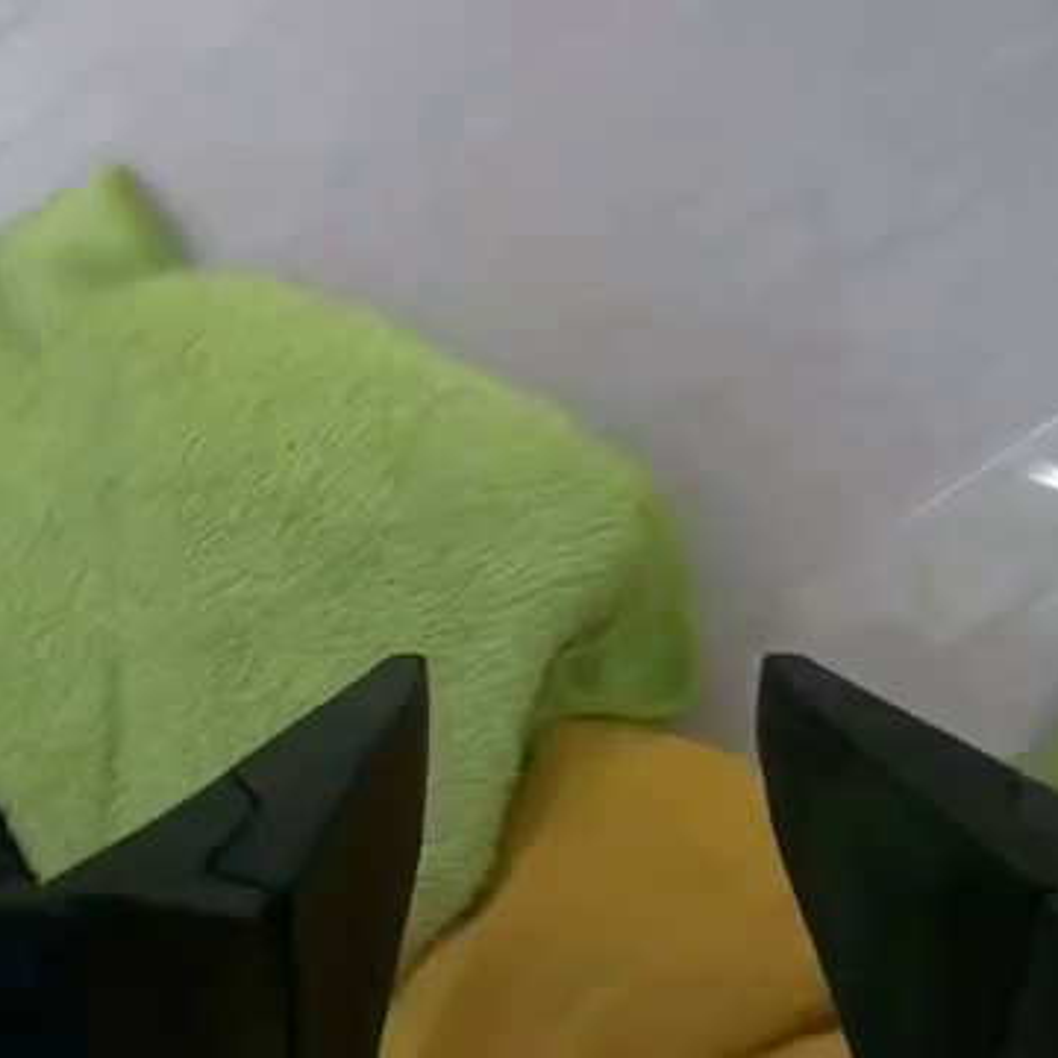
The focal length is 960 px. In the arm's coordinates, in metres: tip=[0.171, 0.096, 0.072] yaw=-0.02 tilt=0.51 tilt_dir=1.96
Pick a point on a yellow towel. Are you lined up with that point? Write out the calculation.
Yellow towel: at (645, 900)
Spot straight below the gripper: (655, 682)
Gap right in the picture ≈ -0.001 m
Gap up in the picture ≈ -0.036 m
Picture right, in the arm's axes = (cos(yaw), sin(yaw)) = (cos(-0.02), sin(-0.02)) = (1.000, -0.020)
Picture up, in the arm's axes = (-sin(yaw), cos(yaw)) = (0.020, 1.000)
Move = gap right · picture right + gap up · picture up = -0.001 · (1.000, -0.020) + (-0.036) · (0.020, 1.000) = (-0.002, -0.036) m
New position = tip + move = (0.171, 0.096) + (-0.002, -0.036) = (0.169, 0.060) m
Distance to move = √((-0.002)² + (-0.036)²) = 0.036 m
Lined up (within 0.02 m)? 0.036 ≥ 0.02, so no
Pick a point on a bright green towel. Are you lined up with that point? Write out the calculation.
Bright green towel: at (221, 559)
Spot straight below the gripper: (655, 682)
Gap right in the picture ≈ -0.076 m
Gap up in the picture ≈ 0.022 m
Picture right, in the arm's axes = (cos(yaw), sin(yaw)) = (cos(-0.02), sin(-0.02)) = (1.000, -0.020)
Picture up, in the arm's axes = (-sin(yaw), cos(yaw)) = (0.020, 1.000)
Move = gap right · picture right + gap up · picture up = -0.076 · (1.000, -0.020) + 0.022 · (0.020, 1.000) = (-0.076, 0.024) m
New position = tip + move = (0.171, 0.096) + (-0.076, 0.024) = (0.095, 0.120) m
Distance to move = √((-0.076)² + 0.024²) = 0.080 m
Lined up (within 0.02 m)? 0.080 ≥ 0.02, so no
